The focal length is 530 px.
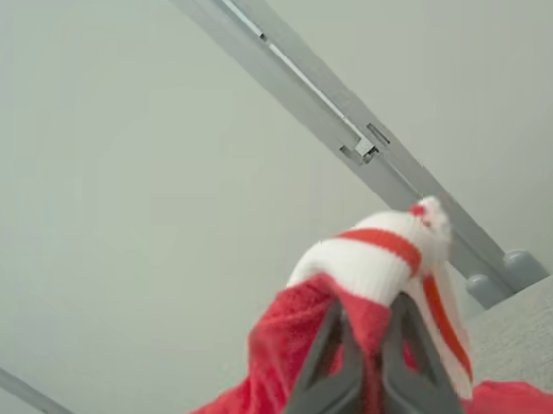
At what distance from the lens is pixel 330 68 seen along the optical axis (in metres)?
0.640

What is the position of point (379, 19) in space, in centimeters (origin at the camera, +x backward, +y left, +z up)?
(-59.3, -11.6, 20.6)

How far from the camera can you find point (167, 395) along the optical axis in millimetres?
1091

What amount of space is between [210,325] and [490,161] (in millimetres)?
560

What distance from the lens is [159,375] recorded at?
1.065 meters

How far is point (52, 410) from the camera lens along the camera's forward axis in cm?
124.8

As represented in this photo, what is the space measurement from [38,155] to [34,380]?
60.5 cm

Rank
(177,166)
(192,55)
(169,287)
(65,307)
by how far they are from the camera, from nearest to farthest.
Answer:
1. (192,55)
2. (177,166)
3. (169,287)
4. (65,307)

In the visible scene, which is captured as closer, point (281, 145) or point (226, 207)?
point (281, 145)

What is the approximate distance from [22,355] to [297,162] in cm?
82.3

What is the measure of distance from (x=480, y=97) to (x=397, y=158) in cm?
12.5

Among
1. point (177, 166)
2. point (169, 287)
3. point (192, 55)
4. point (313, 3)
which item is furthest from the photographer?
point (169, 287)

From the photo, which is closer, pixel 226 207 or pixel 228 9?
pixel 228 9

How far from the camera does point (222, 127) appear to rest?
73.1 cm

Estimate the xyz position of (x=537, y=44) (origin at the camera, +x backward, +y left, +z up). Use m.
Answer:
(-0.544, -0.277, 0.175)

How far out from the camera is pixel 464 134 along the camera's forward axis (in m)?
0.619

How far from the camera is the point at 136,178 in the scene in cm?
82.4

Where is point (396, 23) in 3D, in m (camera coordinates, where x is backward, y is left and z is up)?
(-0.589, -0.134, 0.201)

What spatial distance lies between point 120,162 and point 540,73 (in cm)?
58.2

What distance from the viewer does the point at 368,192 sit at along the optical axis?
70.3 centimetres

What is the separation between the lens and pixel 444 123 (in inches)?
24.46

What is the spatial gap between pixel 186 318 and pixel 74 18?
1.638ft

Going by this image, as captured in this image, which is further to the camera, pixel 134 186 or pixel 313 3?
pixel 134 186
